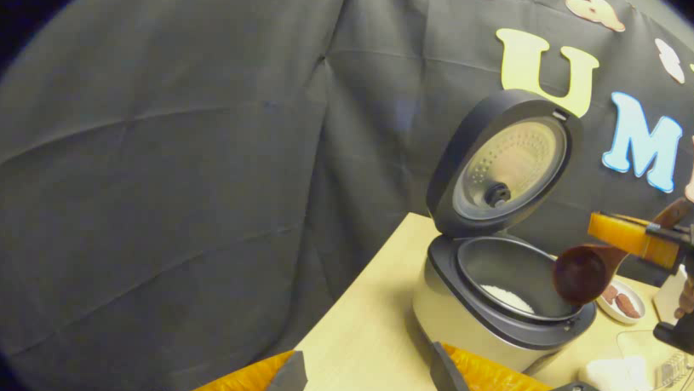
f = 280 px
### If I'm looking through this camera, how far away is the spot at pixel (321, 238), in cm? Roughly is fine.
Around 102 centimetres.

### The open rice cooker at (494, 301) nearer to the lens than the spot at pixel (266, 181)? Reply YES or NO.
YES.

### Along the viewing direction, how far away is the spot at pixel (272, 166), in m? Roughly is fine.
Estimated at 0.74 metres.

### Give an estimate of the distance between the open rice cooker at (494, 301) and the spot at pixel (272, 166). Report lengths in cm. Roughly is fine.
They're about 65 centimetres apart.

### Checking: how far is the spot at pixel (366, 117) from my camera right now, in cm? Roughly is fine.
It's 84 centimetres away.

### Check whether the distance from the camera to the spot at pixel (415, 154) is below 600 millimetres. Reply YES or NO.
NO.

